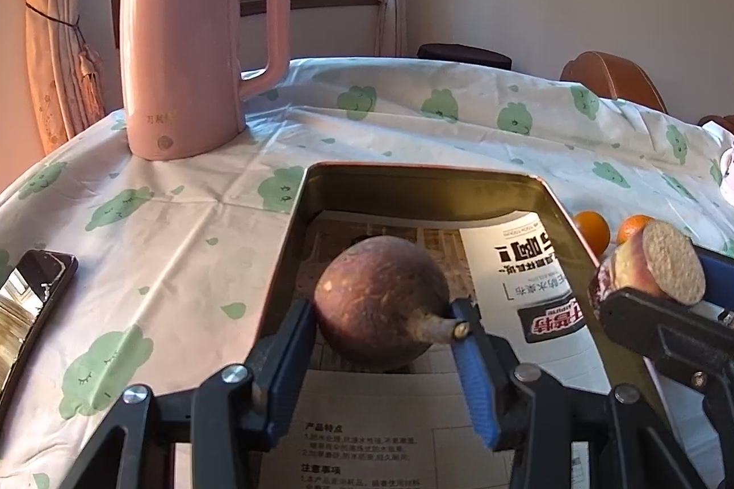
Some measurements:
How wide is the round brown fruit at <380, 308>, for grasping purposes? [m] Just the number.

0.046

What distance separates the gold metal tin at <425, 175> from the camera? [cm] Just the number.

20.2

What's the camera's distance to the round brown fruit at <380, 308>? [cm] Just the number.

10.5

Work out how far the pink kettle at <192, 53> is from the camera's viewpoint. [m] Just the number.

0.265

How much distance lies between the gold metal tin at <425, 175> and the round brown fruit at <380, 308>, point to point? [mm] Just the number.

113

